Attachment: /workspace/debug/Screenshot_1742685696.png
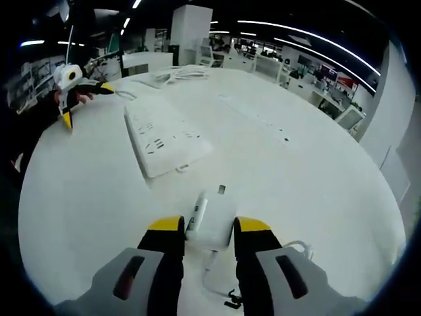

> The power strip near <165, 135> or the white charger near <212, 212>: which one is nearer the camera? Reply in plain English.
The white charger.
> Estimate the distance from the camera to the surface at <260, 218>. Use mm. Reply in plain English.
Maybe 145 millimeters.
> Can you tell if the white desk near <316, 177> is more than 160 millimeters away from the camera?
yes
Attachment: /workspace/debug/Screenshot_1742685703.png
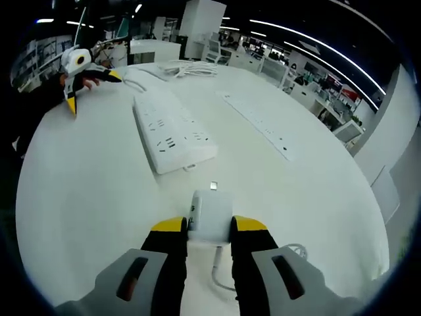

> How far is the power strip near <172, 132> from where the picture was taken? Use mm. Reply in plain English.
About 192 millimeters from the camera.
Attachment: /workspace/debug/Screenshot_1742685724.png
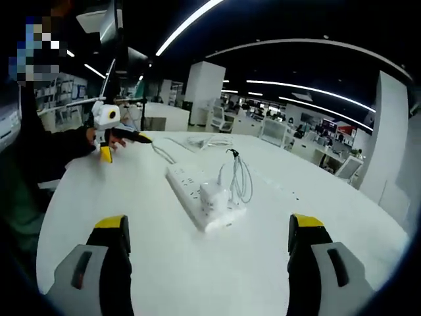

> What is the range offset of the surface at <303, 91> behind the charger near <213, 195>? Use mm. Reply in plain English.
The surface at <303, 91> is 3534 millimeters farther back.
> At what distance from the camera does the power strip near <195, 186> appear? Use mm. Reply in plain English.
About 286 millimeters from the camera.
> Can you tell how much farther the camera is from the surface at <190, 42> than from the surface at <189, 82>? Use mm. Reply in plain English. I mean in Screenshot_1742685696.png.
2515 millimeters, approximately.
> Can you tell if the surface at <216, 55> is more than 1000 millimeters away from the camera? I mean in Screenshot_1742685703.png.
yes
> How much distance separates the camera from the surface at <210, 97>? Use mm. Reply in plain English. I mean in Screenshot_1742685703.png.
It's about 366 millimeters away.
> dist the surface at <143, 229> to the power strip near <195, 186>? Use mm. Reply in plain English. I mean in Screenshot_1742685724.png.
Roughly 141 millimeters.
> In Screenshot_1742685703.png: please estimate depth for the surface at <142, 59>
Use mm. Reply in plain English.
The depth is 1638 millimeters.
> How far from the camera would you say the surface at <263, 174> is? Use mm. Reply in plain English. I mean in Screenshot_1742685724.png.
Estimated at 460 millimeters.
